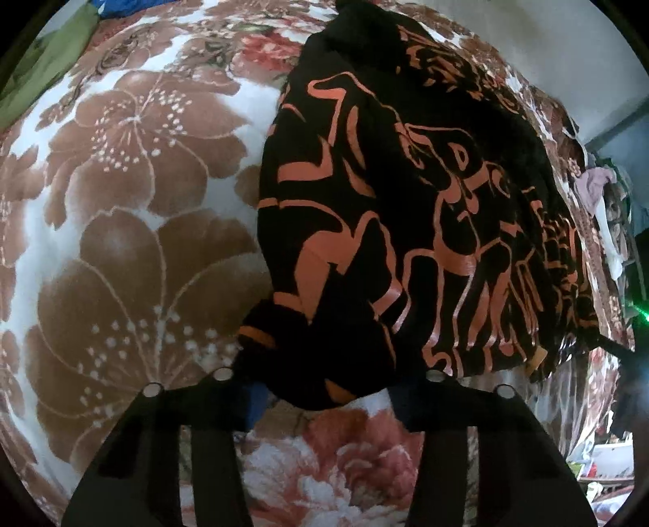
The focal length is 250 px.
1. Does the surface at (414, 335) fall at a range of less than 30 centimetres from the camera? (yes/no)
yes
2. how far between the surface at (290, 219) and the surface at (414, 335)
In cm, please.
Looks like 9.6 centimetres.
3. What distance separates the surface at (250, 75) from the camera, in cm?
About 18.4 centimetres.
